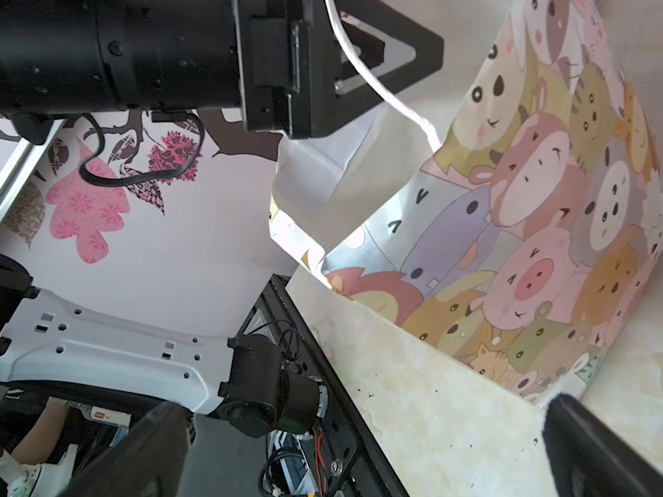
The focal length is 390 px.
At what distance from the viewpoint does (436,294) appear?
18.5 centimetres

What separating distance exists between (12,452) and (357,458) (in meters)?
1.133

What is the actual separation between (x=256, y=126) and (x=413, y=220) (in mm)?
82

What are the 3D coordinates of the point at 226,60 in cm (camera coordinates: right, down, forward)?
(-4.9, -8.4, 17.9)

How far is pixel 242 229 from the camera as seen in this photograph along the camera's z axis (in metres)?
0.753

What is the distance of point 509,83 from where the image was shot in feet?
0.476

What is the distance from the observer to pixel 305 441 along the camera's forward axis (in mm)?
522

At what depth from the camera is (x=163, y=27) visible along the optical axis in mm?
170

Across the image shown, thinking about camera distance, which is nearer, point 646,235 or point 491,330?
point 491,330

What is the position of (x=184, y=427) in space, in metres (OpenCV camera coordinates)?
(-0.036, 0.041, 0.107)

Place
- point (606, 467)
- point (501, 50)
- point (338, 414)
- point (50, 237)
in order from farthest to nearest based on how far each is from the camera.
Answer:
point (50, 237)
point (338, 414)
point (501, 50)
point (606, 467)

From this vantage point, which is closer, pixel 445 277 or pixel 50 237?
pixel 445 277

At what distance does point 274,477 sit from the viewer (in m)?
0.544

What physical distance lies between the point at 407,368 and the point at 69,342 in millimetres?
328

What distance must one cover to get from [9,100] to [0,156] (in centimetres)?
52.7

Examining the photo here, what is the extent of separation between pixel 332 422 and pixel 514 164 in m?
0.409

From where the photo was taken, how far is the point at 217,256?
754 millimetres

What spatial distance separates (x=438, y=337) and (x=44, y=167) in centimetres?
64.9

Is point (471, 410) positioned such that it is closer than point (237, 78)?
No

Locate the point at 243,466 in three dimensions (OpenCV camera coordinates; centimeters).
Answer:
(-12.4, 29.3, 61.5)

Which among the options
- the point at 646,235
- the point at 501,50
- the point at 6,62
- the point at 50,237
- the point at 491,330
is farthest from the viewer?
the point at 50,237

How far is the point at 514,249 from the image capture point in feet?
0.610

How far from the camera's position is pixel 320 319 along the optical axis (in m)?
0.616
